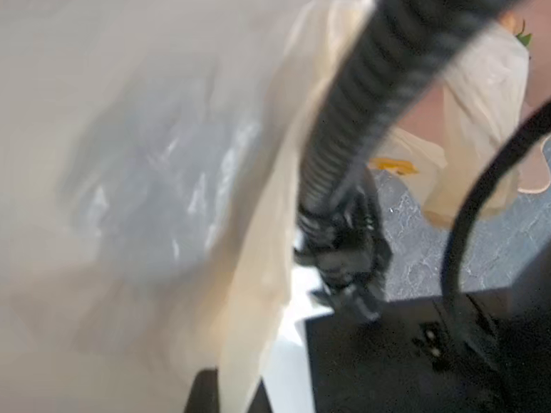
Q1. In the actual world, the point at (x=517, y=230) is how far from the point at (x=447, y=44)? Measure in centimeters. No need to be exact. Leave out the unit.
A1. 44

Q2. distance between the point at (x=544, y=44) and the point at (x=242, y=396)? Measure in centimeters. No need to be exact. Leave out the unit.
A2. 42

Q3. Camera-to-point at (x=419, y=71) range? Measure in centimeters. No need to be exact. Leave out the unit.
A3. 5

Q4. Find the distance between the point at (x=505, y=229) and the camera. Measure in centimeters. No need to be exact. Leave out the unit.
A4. 44

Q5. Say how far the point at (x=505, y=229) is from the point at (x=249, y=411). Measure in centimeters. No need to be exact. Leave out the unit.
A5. 40

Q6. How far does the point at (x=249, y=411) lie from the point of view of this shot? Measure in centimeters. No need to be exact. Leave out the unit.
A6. 8

